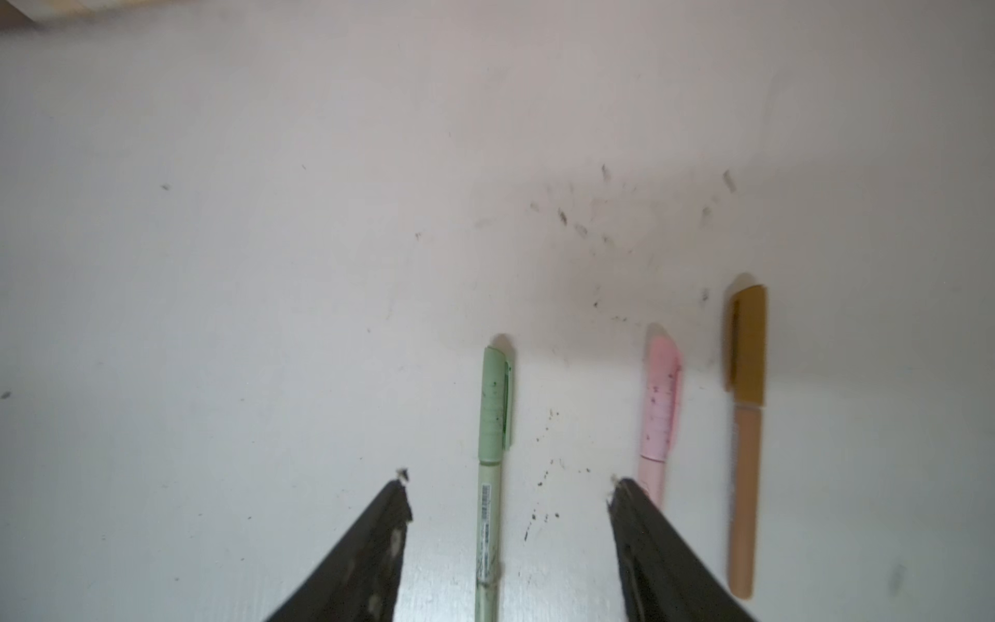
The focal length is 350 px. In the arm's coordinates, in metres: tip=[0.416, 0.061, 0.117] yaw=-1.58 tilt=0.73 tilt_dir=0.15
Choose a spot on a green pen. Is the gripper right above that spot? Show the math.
Green pen: pixel (488, 484)
Where the gripper would land: (533, 447)
Error right in the image ≈ -0.026 m
Error up in the image ≈ -0.019 m
Image right, in the arm's axes = (cos(yaw), sin(yaw)) = (cos(-1.58), sin(-1.58)) = (-0.009, -1.000)
Image up, in the arm's axes = (-sin(yaw), cos(yaw)) = (1.000, -0.009)
Move = error right * image right + error up * image up = -0.026 * (-0.009, -1.000) + (-0.019) * (1.000, -0.009) = (-0.019, 0.026) m
Goal = tip + move = (0.416, 0.061) + (-0.019, 0.026) = (0.397, 0.087) m
Length of the move = sqrt((-0.019)^2 + 0.026^2) = 0.032 m
Lined up (within 0.02 m)? 0.032 >= 0.02, so no
